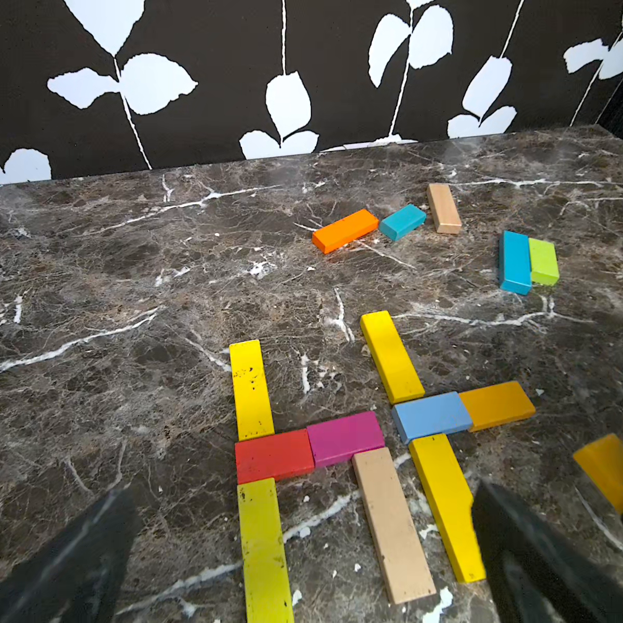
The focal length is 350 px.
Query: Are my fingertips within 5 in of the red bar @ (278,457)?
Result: no
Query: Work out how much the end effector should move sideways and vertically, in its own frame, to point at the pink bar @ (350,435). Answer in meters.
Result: right by 0.043 / down by 0.133
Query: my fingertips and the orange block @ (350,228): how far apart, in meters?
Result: 0.393
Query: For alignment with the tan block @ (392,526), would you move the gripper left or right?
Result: right
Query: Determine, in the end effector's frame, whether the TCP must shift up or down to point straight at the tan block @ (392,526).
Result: down
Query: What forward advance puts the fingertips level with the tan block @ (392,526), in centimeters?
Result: 9.1
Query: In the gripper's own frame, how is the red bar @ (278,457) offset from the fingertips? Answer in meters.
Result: left by 0.016 / down by 0.138 / forward by 0.131
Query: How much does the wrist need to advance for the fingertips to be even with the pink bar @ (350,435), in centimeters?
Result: 14.7
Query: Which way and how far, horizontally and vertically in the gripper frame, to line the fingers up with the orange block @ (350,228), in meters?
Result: right by 0.068 / down by 0.037
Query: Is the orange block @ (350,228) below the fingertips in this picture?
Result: no
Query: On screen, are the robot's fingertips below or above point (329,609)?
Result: above
